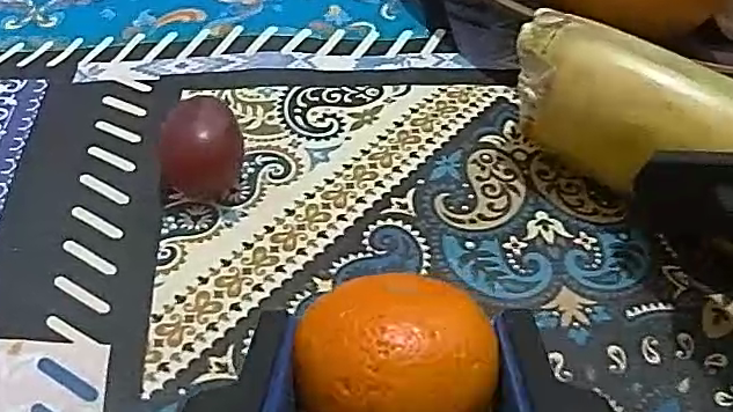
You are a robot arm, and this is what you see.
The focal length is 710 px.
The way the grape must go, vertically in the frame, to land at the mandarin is down.
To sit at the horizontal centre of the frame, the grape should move right.
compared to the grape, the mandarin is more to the right in this shot.
